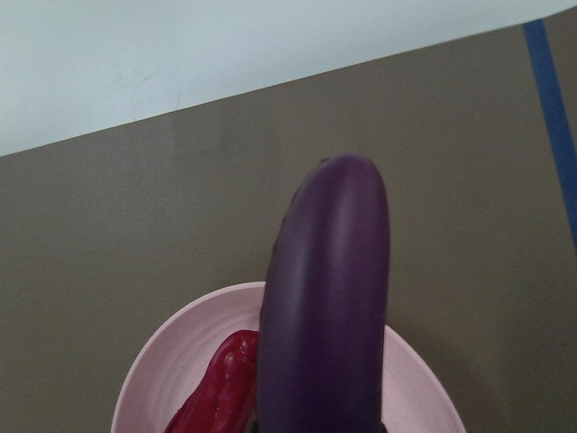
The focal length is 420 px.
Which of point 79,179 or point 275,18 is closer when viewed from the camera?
point 79,179

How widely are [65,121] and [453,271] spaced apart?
0.425m

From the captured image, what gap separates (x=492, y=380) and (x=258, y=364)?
0.143 m

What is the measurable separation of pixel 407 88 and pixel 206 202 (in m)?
0.145

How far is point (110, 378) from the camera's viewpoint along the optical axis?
0.943 ft

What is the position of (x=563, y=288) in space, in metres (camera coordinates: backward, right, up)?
(-0.209, 0.137, -0.035)

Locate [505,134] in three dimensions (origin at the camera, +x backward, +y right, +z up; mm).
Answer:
(-226, 117, 45)

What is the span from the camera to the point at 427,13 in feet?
1.121

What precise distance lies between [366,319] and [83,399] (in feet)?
0.837

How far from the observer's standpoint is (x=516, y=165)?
223mm

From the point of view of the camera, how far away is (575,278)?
0.680 feet

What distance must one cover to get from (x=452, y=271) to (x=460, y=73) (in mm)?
112

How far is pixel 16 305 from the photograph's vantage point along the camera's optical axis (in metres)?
0.324

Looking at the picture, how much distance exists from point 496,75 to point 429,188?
7.2 centimetres

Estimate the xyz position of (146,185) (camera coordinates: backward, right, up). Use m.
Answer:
(-0.298, -0.101, 0.023)

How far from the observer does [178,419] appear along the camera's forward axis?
227 millimetres

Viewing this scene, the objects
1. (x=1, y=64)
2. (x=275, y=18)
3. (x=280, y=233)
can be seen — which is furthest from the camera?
(x=1, y=64)

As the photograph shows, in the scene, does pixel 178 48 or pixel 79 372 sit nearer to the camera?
pixel 79 372

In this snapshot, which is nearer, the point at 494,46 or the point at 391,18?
the point at 494,46

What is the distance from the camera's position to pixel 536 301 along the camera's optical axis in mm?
211

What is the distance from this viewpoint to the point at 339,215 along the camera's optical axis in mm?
133

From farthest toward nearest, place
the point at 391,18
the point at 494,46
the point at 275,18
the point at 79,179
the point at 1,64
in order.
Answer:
the point at 1,64 → the point at 275,18 → the point at 391,18 → the point at 79,179 → the point at 494,46

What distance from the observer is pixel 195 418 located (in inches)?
8.77
